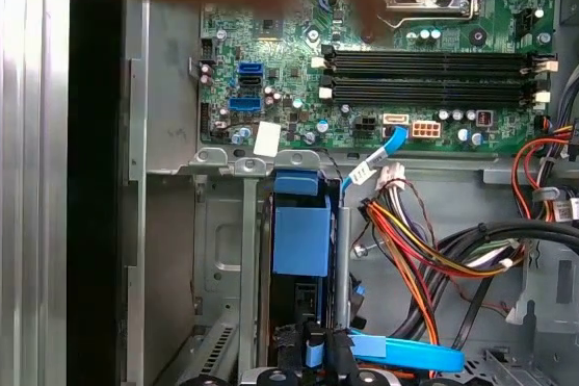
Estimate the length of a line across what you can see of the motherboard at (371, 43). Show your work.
Actual span ≈ 25.0 cm
Edge pixels: (201, 42), (552, 45)
Span in pixels = √((552 - 201)² + (45 - 42)²) = 351 px
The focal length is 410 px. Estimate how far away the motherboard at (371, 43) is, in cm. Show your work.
Depth = focal length · actual span / span in pixels = 410 · 25.0 / 351 = 29.2 cm
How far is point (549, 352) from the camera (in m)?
0.280
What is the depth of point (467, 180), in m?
0.303
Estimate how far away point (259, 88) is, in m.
0.302
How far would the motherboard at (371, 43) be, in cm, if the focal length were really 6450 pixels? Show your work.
Depth = focal length · actual span / span in pixels = 6450 · 25.0 / 351 = 459.4 cm
